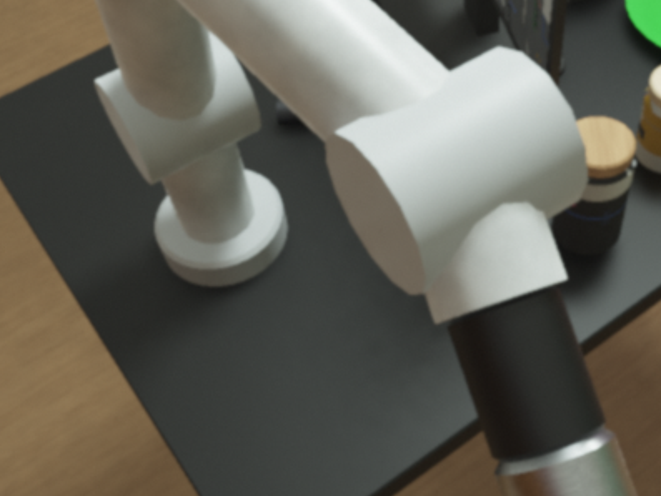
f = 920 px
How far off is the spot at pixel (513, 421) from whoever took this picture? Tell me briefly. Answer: I'd estimate 42.2 centimeters.
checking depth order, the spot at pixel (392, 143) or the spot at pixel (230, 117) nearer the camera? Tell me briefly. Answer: The spot at pixel (392, 143) is closer to the camera.
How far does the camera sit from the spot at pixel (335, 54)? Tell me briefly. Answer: I'd estimate 44.5 centimeters.
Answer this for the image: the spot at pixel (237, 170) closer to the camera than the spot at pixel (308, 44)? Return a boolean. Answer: False
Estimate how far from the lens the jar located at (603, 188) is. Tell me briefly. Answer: About 73.7 centimeters from the camera.
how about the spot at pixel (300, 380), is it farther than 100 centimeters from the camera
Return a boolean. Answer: False
